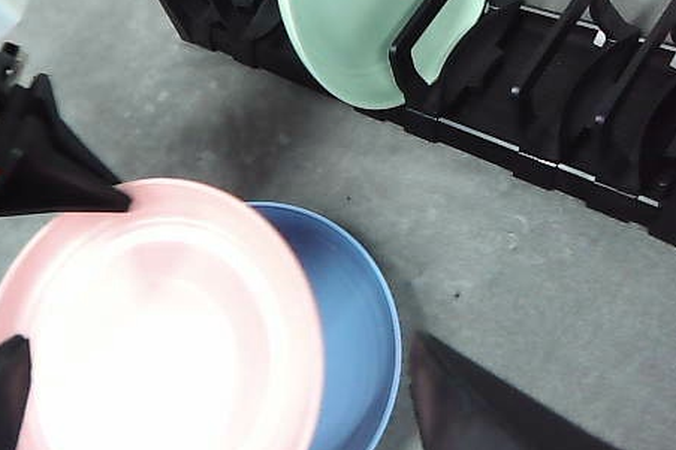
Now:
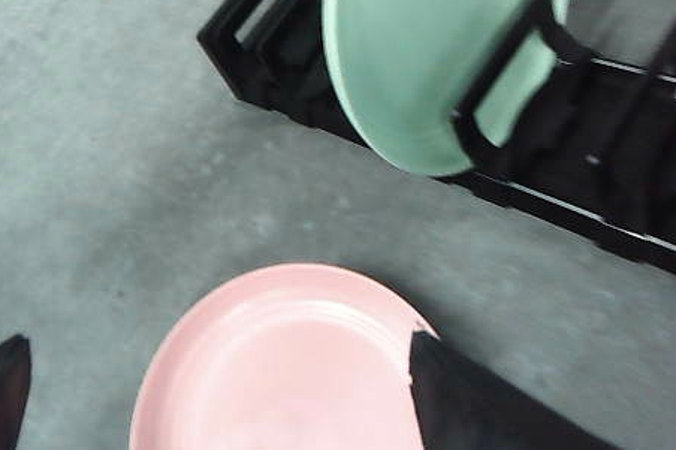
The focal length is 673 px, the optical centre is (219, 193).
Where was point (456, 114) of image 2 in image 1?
[394, 50]
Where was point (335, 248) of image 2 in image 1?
[274, 181]
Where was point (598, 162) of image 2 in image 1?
[520, 92]
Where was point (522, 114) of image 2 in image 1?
[453, 55]
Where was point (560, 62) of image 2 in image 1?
[489, 7]
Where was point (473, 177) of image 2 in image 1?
[406, 112]
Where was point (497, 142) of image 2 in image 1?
[428, 80]
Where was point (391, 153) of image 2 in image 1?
[331, 84]
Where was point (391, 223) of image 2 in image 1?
[327, 157]
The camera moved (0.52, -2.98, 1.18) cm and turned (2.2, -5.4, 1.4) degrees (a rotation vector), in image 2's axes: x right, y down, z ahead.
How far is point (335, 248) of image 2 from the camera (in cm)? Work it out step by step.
Same point in image 1: (274, 181)
Lens distortion: small
With the camera's turn undone = (274, 181) rotated by (-2.2, 5.4, -1.4) degrees = (339, 205)
Parallax in y = 205 - 248 = -43 px
Pixels from centre = 205 - 193 = 12 px
Depth = (focal length × move down - pixels from centre × move ahead) / parallax = (673 × (-2.98) - 12 × 1.18) / (-43) = (-2005.54 - 14.16) / (-43) = -2019.7 / (-43) = 47.0 cm
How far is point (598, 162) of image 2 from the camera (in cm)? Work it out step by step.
Same point in image 1: (520, 92)
Lens distortion: small
With the camera's turn undone = (520, 92) rotated by (-2.2, 5.4, -1.4) degrees = (595, 106)
Parallax in y = 106 - 162 = -56 px
Pixels from centre = 106 - 193 = -87 px
Depth = (focal length × move down - pixels from centre × move ahead) / parallax = (673 × (-2.98) - (-87) × 1.18) / (-56) = (-2005.54 - (-102.66)) / (-56) = -1902.88 / (-56) = 34.0 cm
